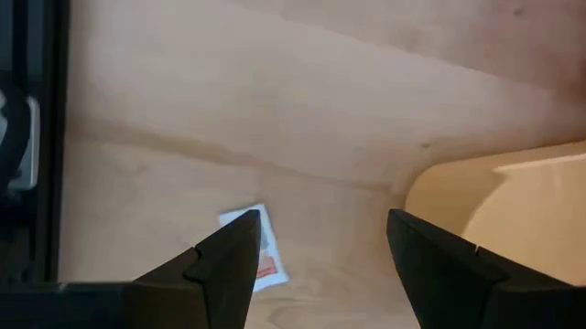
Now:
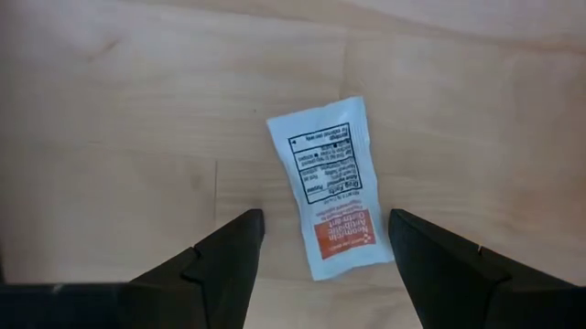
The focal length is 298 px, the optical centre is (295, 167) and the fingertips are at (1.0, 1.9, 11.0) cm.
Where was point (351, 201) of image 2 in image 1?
[264, 251]
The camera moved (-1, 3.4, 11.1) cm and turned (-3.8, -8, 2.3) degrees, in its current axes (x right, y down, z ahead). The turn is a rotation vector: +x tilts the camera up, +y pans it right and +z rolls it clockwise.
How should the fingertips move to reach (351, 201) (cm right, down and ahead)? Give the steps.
Same point in image 1: (264, 251)
Lens distortion: small
Without the rotation = (264, 251) rotated by (3.8, 8, -2.3) degrees = (309, 230)
Parallax in x = 309 - 351 = -42 px
Pixels from centre = 309 - 295 = 14 px
Depth = (focal length · move right - pixels from centre · move ahead) / parallax = (298 · (-1) - 14 · 11.1) / (-42) = (-298 - 155.4) / (-42) = -453.4 / (-42) = 10.8 cm
Right of the camera = (x - centre x) · depth / focal length = (351 - 295) · 10.8 / 298 = 2.0 cm
Down from the camera = (y - centre y) · depth / focal length = (201 - 167) · 10.8 / 298 = 1.2 cm
Offset = (right, down, depth) - fingertips = (2.0, 1.2, 10.8) - (1.0, 1.9, 11.0) = (1.0, -0.7, -0.2) cm
Between the fingers? yes
